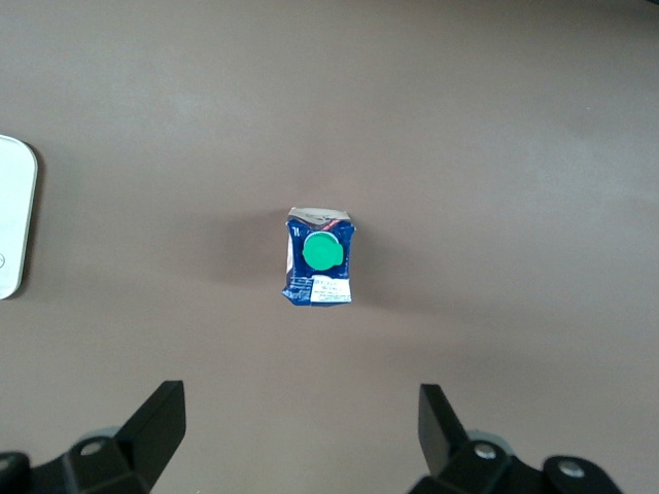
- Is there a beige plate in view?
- no
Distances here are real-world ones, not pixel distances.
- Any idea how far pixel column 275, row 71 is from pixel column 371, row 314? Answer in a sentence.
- Pixel column 275, row 71 and pixel column 371, row 314 are 348 millimeters apart.
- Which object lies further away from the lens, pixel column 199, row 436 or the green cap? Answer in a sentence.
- Checking pixel column 199, row 436 against the green cap, the farther from the camera turns out to be pixel column 199, row 436.
